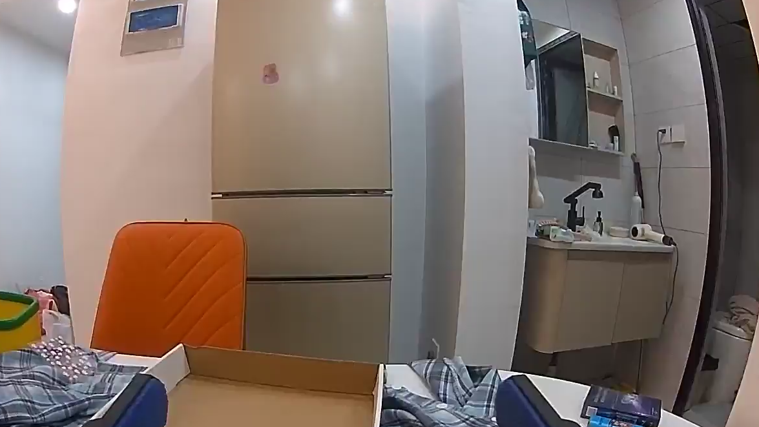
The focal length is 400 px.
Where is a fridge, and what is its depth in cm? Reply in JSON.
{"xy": [301, 63], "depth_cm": 104.3}
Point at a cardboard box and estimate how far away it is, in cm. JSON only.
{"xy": [294, 425], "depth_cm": 36.7}
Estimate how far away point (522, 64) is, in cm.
112.6
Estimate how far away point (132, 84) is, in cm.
149.1
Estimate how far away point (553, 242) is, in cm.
120.6
